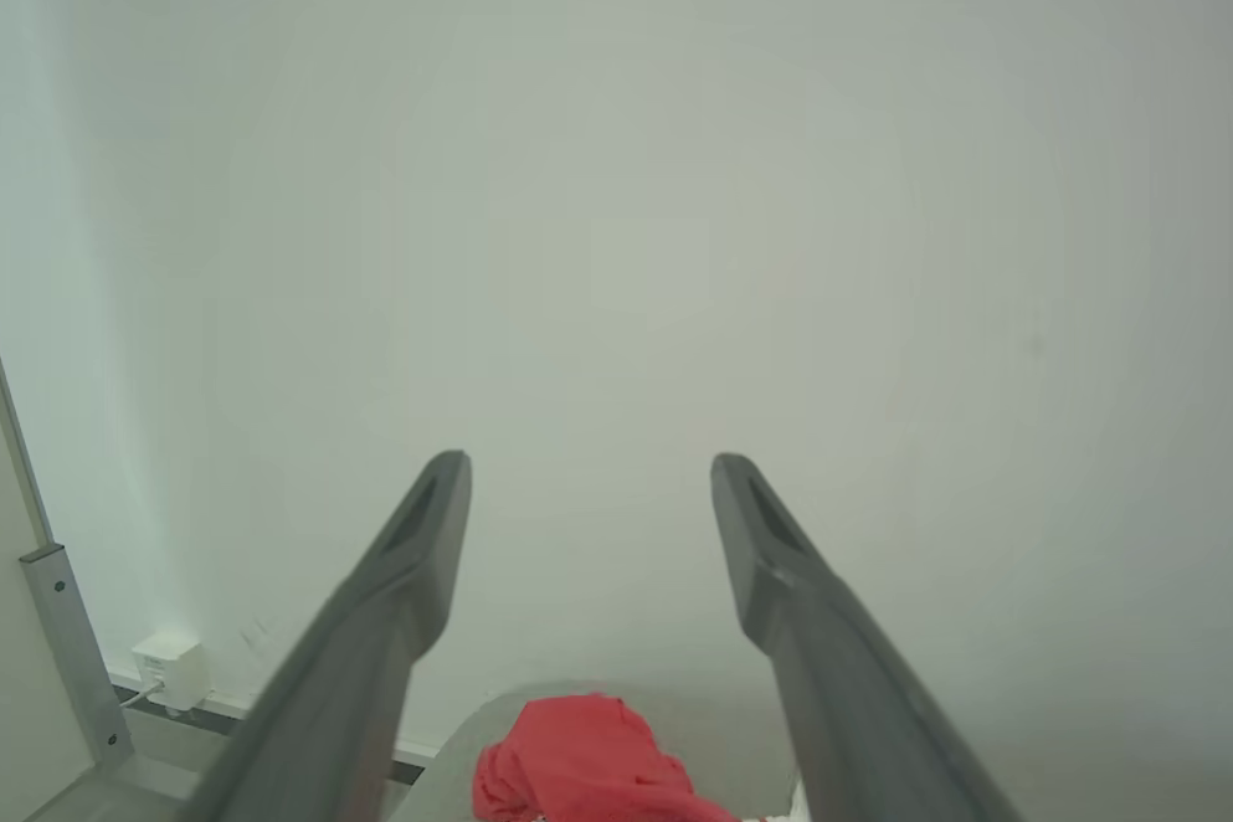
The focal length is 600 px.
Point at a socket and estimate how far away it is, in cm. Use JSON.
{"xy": [174, 676], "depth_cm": 83.5}
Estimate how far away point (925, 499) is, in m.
0.510
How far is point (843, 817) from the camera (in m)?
0.061
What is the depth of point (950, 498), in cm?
50.3
